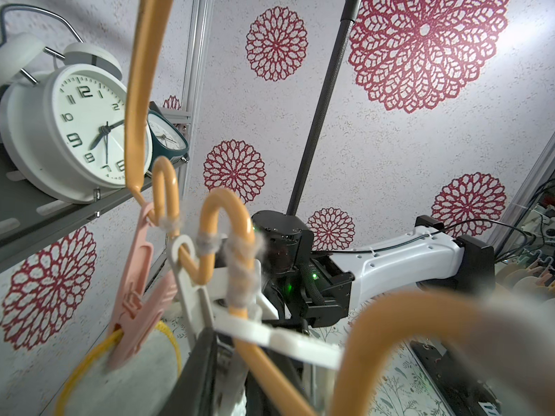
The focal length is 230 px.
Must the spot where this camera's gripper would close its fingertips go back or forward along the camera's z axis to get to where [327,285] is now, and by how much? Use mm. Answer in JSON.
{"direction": "forward", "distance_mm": 181}

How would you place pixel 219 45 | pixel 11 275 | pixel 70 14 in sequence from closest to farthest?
pixel 11 275 < pixel 70 14 < pixel 219 45

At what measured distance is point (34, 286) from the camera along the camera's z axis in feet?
0.851

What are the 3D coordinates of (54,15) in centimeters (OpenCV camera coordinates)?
(-24.5, -20.0, 22.0)

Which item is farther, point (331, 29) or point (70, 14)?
point (331, 29)

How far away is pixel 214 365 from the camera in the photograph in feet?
0.229

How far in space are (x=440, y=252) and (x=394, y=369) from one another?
42.3 cm

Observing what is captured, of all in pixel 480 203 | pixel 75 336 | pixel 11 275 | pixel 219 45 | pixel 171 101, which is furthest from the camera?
pixel 480 203

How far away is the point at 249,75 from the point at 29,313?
0.695 metres

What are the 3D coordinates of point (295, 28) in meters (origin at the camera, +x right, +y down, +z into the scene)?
(0.044, -0.468, 0.655)

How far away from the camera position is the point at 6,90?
6.22 inches

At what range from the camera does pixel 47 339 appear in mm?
294

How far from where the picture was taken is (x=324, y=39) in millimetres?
666

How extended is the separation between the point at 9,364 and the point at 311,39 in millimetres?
863

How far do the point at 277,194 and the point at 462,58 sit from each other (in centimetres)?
60.7

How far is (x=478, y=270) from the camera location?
34.1 centimetres

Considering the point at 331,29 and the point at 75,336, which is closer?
the point at 75,336

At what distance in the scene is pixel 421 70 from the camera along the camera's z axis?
2.345 ft

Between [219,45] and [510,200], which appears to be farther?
[510,200]

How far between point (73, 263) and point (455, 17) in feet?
3.323

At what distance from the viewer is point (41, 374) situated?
291 mm

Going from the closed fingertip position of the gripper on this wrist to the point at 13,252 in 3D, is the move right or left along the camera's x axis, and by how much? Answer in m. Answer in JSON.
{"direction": "left", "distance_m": 0.171}

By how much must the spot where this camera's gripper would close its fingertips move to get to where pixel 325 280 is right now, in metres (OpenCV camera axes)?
(0.067, 0.028, 0.183)

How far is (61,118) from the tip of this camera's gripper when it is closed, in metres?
0.211

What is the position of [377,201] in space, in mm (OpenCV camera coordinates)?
(321, -22, 830)

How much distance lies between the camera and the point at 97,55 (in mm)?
204

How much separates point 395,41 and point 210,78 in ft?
1.719
